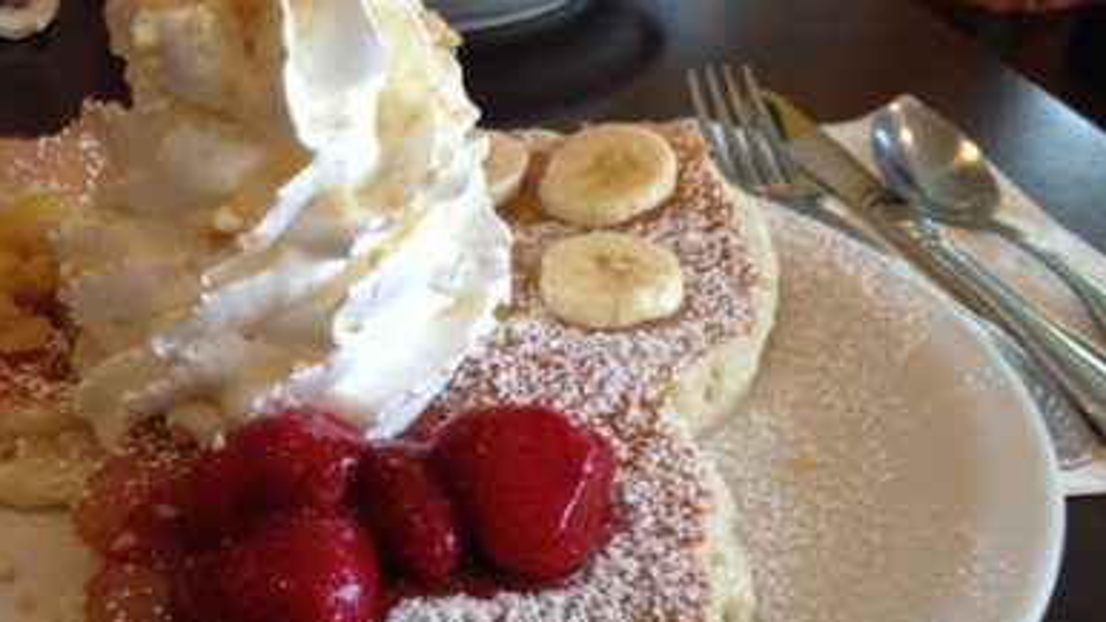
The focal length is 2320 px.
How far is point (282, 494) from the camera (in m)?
0.421
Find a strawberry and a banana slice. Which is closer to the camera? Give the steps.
Strawberry: pixel (282, 586), depth ≈ 40.2 cm
Banana slice: pixel (608, 279), depth ≈ 50.8 cm
Comparison: 40.2 < 50.8
Closer to the camera: strawberry
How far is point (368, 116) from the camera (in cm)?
45.7
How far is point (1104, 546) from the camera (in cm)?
47.8
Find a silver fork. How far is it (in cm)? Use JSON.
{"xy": [789, 187], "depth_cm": 59.9}
